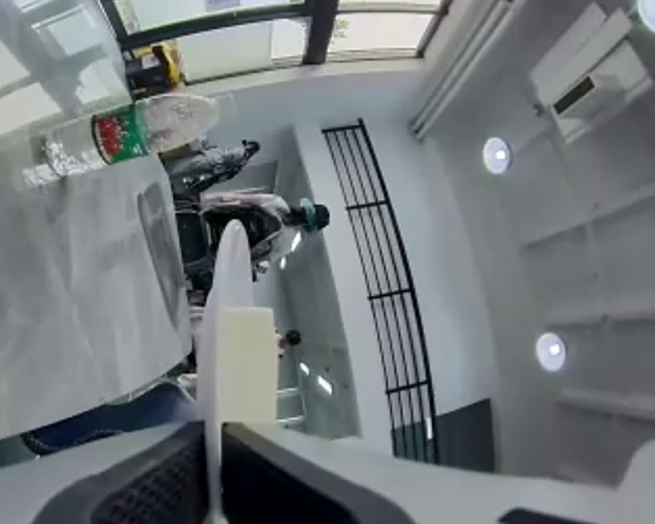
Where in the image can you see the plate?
(226, 287)

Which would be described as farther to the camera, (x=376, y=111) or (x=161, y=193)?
(x=376, y=111)

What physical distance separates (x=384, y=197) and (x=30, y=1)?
5.710m

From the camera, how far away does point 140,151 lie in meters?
0.322

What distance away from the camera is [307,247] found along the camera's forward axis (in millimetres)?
5932

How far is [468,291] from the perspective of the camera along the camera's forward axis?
5842 millimetres

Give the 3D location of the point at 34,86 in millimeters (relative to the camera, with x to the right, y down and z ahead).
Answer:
(-342, -231, 246)

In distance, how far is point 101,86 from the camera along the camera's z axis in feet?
1.583

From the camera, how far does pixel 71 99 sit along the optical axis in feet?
1.149

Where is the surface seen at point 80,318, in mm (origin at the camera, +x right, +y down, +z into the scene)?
(-291, 72, 297)

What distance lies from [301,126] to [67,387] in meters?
5.755

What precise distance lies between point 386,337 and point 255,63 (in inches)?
185.28

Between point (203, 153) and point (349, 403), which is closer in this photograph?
point (203, 153)

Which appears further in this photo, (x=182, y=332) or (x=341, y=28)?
(x=341, y=28)

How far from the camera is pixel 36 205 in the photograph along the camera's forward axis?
0.781 ft

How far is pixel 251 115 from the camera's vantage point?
4699 millimetres

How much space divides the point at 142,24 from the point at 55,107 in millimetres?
3969

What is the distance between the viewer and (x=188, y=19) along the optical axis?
3003 mm
